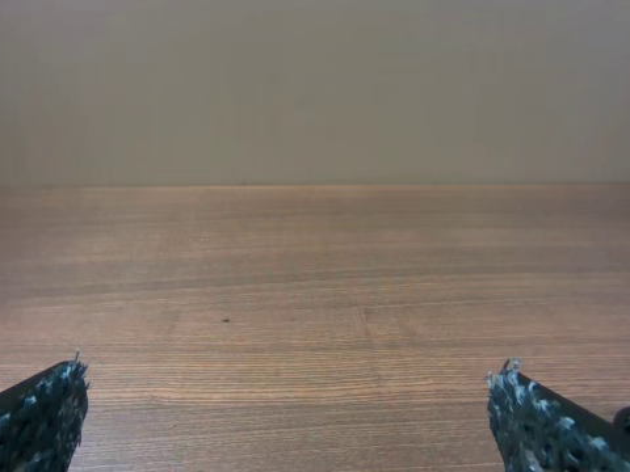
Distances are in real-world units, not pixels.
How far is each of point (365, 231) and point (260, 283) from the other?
156 mm

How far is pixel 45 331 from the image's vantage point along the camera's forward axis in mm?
343

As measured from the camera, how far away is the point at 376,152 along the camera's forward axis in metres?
0.61

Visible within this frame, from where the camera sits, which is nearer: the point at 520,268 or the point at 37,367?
the point at 37,367

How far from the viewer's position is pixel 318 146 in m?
0.60

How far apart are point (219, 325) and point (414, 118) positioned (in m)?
0.40

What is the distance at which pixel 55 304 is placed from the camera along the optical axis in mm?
373

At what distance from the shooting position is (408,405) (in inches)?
11.67

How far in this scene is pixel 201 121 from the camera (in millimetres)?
571

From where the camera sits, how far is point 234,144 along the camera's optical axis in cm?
59.1

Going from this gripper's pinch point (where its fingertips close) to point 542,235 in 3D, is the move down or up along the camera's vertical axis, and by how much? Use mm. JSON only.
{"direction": "up", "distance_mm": 35}

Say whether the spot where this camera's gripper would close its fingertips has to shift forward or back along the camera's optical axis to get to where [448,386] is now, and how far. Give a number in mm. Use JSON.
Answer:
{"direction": "forward", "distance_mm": 218}

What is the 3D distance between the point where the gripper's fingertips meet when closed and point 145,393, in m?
0.24

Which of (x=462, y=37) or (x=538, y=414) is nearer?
(x=538, y=414)

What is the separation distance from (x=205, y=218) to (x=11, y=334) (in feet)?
0.80

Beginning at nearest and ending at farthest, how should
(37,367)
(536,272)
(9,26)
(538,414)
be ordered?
(538,414)
(37,367)
(536,272)
(9,26)

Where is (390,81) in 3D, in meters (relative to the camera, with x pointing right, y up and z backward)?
(0.099, 0.203, -0.565)

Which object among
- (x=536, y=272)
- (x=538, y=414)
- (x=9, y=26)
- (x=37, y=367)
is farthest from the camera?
(x=9, y=26)

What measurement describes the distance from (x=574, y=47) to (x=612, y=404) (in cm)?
46.0

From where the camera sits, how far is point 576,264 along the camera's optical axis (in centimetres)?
46.3

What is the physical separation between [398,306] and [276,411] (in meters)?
0.15

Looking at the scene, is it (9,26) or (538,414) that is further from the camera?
(9,26)

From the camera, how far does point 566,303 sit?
1.324ft

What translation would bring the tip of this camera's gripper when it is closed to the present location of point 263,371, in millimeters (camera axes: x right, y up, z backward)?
(-34, -68, -222)

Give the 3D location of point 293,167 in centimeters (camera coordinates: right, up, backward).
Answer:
(-3.2, 9.9, -61.4)

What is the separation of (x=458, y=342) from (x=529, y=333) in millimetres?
65

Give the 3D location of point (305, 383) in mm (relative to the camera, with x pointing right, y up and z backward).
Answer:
(-8, -107, -309)
